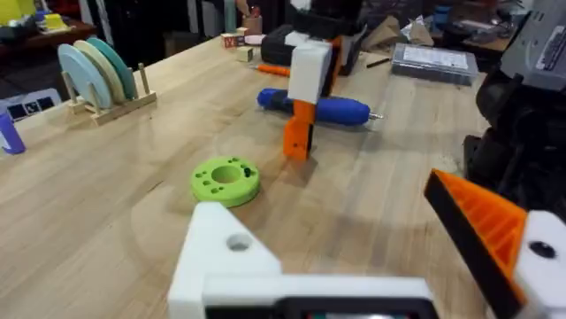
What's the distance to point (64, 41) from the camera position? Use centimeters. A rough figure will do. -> Maybe 131 centimeters.
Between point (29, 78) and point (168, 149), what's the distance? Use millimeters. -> I get 2246 millimeters.
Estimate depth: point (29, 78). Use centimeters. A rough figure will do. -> Estimated at 211 centimeters.
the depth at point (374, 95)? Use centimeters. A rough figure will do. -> Somewhere near 70 centimeters.
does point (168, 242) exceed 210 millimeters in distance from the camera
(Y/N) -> Y
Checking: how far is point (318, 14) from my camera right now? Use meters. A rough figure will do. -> Somewhere near 0.35 meters.
